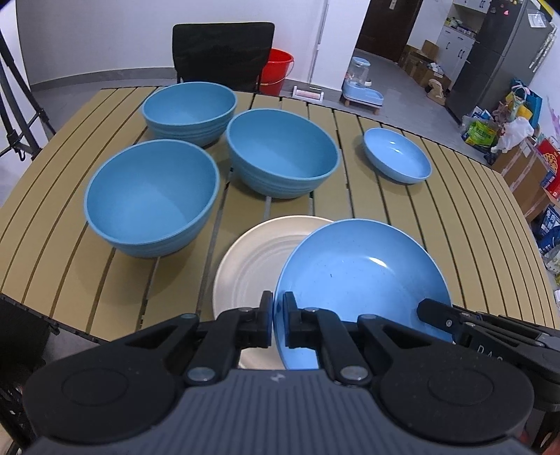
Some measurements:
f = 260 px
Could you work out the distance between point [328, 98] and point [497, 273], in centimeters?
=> 158.8
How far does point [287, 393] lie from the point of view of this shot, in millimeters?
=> 52
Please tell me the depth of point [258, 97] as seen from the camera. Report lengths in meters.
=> 0.509
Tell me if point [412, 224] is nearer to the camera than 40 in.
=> yes
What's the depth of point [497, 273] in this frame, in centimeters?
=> 35.2
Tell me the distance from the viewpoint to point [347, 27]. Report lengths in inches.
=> 45.5
